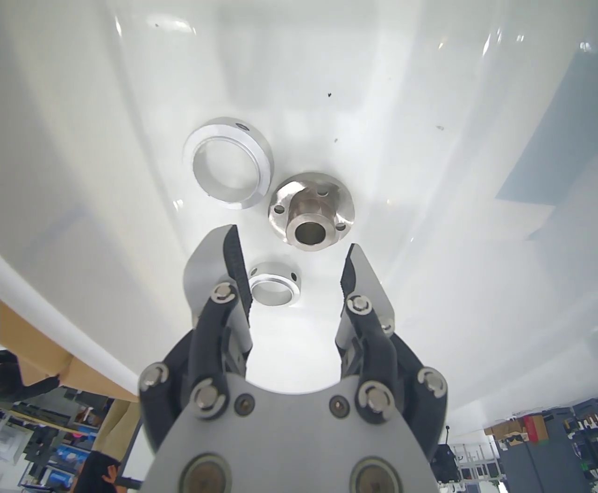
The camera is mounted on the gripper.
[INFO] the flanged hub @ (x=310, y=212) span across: 6 cm.
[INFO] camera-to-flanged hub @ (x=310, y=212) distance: 13 cm.
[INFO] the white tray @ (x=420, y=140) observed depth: 12 cm.
